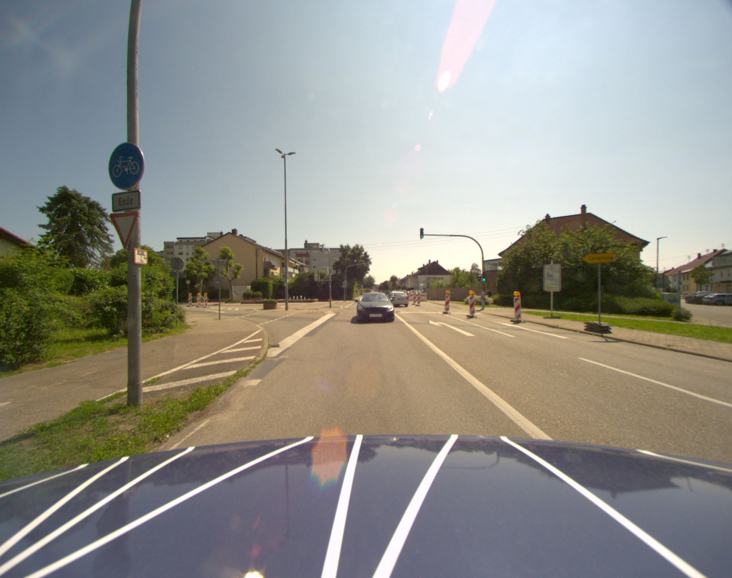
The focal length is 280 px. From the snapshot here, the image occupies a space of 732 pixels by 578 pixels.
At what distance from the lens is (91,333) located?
390 inches

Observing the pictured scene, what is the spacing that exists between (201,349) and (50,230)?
18.7m

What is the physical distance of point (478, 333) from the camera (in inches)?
435

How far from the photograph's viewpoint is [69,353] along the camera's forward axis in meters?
7.38

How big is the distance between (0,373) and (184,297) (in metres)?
47.5

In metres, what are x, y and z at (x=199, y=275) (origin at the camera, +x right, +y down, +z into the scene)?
(-25.26, -1.96, 42.00)

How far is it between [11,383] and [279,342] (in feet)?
18.8

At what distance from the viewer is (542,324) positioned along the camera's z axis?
14.3 m

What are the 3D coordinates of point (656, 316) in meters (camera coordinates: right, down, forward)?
(18.82, 1.81, 18.56)

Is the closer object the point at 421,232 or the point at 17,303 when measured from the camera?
the point at 17,303

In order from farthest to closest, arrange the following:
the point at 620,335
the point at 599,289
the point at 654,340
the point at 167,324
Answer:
the point at 599,289, the point at 167,324, the point at 620,335, the point at 654,340

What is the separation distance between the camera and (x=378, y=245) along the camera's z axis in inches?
1782

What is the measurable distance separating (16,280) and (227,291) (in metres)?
43.7

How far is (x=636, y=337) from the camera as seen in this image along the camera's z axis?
32.8 ft

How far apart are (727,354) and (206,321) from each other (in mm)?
19990

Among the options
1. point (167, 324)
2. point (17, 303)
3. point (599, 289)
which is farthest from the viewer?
point (599, 289)

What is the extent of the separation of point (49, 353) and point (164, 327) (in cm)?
452

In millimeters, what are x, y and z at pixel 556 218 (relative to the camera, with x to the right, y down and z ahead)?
(25862, -9520, 39018)

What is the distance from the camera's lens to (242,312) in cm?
2220

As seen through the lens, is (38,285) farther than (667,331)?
No

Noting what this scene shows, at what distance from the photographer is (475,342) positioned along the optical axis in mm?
9016

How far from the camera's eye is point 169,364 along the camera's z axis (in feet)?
21.2

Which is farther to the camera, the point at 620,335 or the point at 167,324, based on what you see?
the point at 167,324
